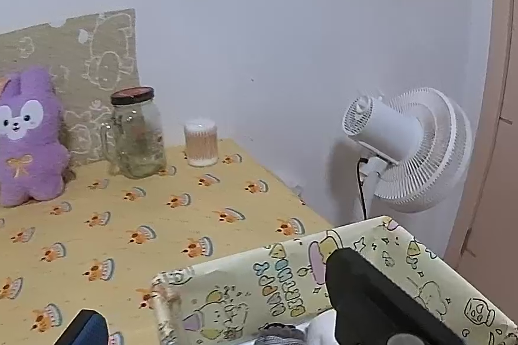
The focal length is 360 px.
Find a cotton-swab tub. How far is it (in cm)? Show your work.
Location: (200, 142)
Opposite edges: (199, 119), (202, 167)
Size in pixels = √((202 − 199)² + (167 − 119)²) = 48 px
Real size ≈ 8.2 cm
Depth = focal length × real size ÷ size in pixels = 360 × 8.2 ÷ 48 = 61.5 cm
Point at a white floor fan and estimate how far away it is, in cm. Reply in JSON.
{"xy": [416, 148], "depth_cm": 69.6}
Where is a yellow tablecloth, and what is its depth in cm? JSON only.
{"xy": [104, 248], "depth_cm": 41.7}
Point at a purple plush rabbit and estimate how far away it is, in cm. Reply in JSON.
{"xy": [28, 139], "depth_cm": 48.3}
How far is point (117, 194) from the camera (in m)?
0.533
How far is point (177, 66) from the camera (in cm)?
63.2
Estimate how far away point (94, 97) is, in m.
0.592
